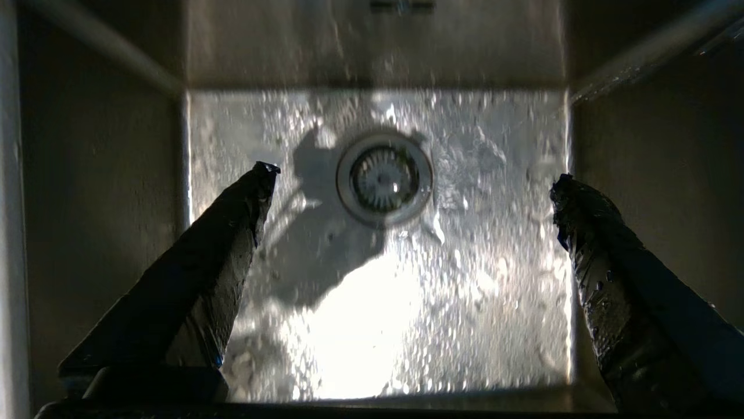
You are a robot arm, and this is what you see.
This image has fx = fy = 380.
depth at the drain strainer at x=383, y=175 (centimeters) = 46.2
breadth of the drain strainer at x=383, y=175 (centimeters) = 11.5
